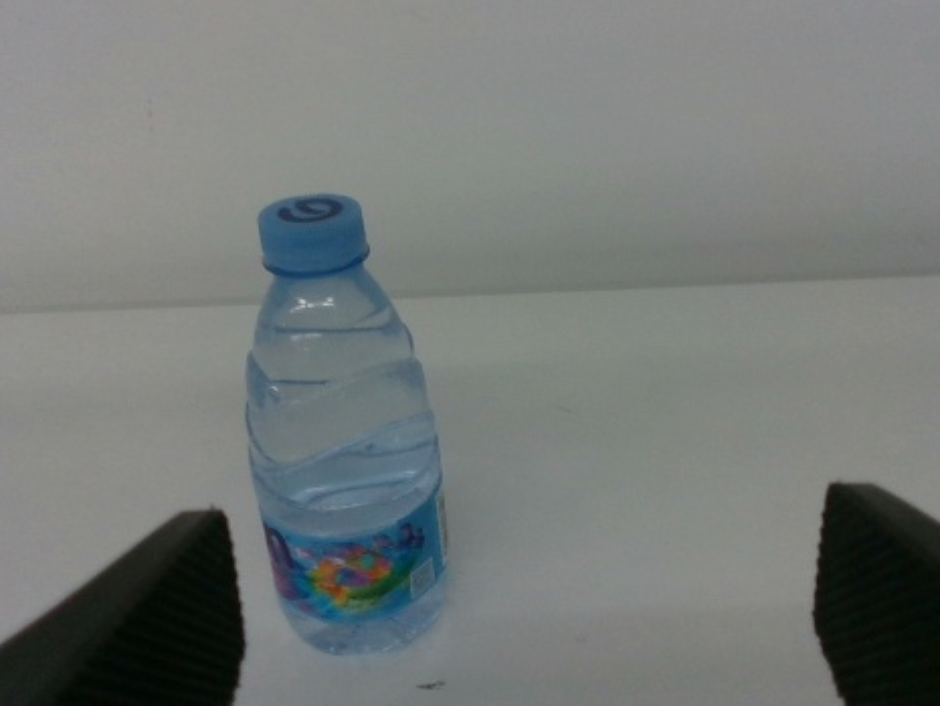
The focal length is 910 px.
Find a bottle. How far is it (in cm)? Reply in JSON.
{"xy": [340, 433], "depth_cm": 28.9}
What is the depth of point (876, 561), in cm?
10.0
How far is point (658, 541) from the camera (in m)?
0.379
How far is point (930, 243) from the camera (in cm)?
63.9
